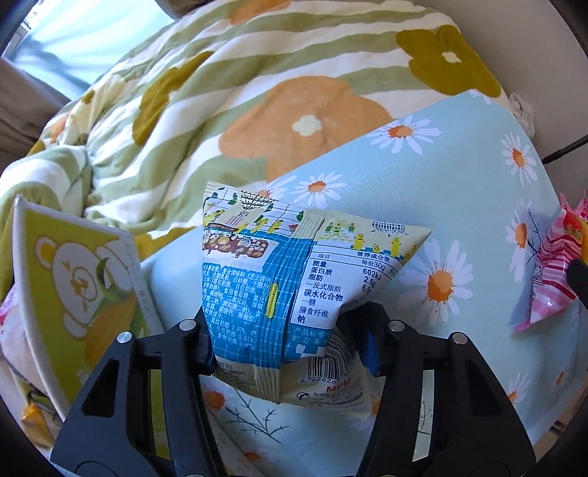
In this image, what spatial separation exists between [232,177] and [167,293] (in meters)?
0.206

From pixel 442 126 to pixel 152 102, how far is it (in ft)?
1.900

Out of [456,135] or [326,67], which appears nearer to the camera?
[456,135]

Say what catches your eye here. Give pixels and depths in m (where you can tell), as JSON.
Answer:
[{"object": "striped floral quilt", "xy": [221, 92], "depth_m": 0.341}, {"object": "pale blue daisy-print cloth", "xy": [459, 191], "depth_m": 0.119}, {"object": "yellow-green box", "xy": [74, 294]}]

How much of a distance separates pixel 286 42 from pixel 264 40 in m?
0.046

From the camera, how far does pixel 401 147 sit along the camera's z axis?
0.141 metres

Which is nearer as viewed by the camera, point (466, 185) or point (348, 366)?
point (348, 366)

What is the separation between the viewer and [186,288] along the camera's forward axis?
14.5 centimetres

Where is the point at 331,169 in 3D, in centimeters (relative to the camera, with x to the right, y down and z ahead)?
(2.7, -4.0, 15.3)

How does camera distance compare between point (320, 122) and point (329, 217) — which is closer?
point (329, 217)

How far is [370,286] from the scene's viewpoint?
71mm

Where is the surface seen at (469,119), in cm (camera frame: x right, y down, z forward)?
(15.4, -9.4, 13.3)

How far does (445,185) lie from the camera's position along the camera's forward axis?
123mm

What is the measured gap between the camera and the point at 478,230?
110mm

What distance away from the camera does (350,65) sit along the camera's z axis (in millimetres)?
344

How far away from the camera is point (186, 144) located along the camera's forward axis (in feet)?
1.120

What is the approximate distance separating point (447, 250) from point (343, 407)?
10.7cm

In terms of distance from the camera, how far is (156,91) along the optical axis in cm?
41.1
